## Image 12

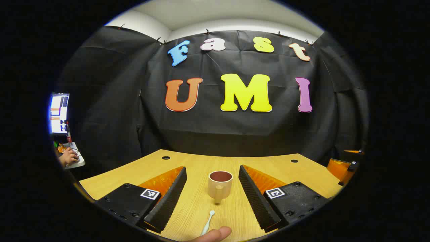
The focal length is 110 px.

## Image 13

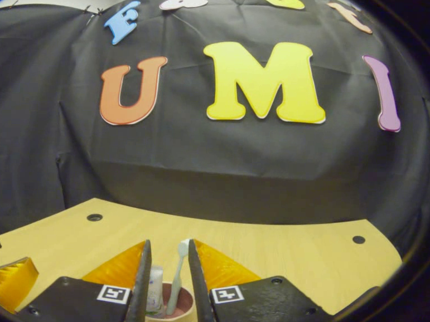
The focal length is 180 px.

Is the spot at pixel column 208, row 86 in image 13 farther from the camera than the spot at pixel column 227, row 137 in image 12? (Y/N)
N
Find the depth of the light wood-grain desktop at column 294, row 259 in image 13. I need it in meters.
0.355 m
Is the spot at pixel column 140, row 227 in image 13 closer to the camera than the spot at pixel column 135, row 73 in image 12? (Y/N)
Y
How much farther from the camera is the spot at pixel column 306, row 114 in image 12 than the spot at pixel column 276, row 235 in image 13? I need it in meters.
0.093 m
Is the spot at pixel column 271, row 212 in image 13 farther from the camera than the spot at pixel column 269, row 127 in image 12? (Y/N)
N
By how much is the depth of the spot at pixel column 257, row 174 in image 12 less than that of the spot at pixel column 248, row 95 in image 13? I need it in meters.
0.397 m
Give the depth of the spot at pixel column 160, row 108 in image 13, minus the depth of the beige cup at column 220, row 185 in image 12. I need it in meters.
0.329 m
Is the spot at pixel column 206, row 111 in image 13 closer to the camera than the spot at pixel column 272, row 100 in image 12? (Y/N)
Y
